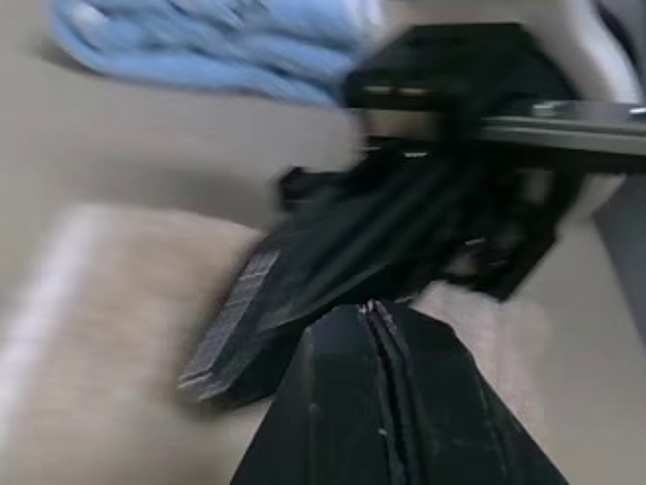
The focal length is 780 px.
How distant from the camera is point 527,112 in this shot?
0.17m

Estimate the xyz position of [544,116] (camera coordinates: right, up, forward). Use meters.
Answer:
(0.047, 0.027, 0.167)

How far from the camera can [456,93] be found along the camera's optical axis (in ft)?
0.55

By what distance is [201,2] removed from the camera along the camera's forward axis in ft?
1.17

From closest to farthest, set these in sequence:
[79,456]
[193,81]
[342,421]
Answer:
[342,421] < [79,456] < [193,81]

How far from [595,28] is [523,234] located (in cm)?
5.0

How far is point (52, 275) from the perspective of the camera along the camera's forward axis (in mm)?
216

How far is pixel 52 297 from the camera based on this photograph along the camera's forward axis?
0.21 metres

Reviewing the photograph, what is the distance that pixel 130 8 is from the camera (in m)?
0.36

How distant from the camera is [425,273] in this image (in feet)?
0.56

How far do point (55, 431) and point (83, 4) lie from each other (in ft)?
0.80

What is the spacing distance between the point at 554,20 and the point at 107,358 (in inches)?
5.25

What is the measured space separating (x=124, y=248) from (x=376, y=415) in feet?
0.56

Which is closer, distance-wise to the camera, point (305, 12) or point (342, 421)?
point (342, 421)

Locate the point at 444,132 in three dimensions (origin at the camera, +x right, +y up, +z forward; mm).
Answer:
(27, 24, 173)

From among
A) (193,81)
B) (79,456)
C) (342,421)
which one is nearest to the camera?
(342,421)

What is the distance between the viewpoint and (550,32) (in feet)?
0.59

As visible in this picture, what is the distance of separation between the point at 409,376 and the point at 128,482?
10.4 centimetres

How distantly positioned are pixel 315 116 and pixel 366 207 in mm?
188

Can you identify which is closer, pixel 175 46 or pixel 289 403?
pixel 289 403

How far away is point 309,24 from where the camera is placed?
14.36 inches

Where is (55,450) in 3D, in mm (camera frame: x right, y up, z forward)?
(-58, -45, 165)

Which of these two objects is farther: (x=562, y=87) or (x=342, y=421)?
(x=562, y=87)
